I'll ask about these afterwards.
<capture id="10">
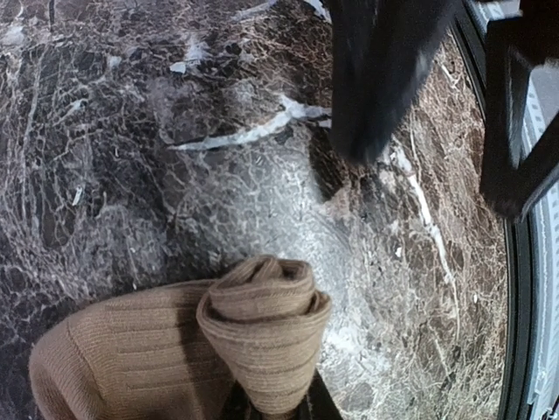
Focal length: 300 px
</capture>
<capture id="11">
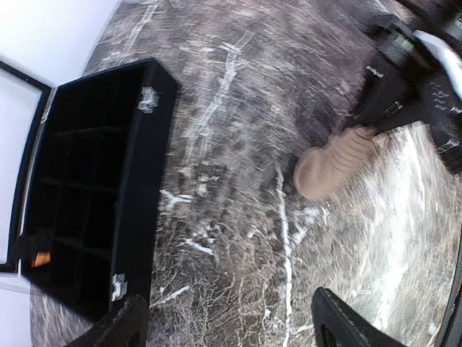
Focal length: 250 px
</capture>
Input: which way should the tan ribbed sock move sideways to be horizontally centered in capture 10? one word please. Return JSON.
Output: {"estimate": "right"}
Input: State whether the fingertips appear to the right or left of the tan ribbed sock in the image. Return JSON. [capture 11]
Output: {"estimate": "left"}
